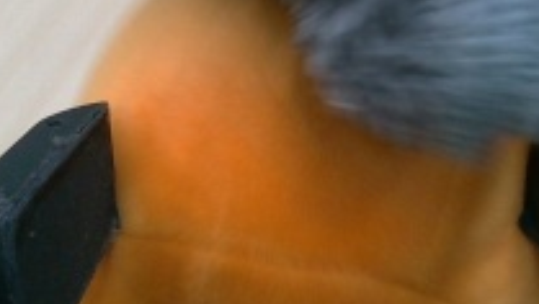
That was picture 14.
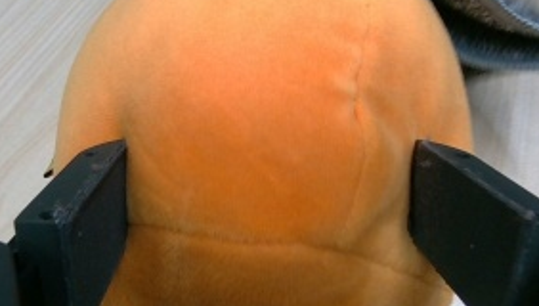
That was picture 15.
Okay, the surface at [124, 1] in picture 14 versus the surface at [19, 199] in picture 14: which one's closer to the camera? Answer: the surface at [19, 199] in picture 14
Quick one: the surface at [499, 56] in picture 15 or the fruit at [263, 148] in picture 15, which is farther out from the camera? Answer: the surface at [499, 56] in picture 15
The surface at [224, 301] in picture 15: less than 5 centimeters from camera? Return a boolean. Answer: false
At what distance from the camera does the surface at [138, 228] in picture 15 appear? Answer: 8.7 centimeters
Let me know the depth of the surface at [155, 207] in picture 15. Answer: 8.6 centimeters
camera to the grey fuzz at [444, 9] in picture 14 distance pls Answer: 7.5 centimeters
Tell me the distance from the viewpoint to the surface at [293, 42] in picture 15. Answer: 8.5 centimeters
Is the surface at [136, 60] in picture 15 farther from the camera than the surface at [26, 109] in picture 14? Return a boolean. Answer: false
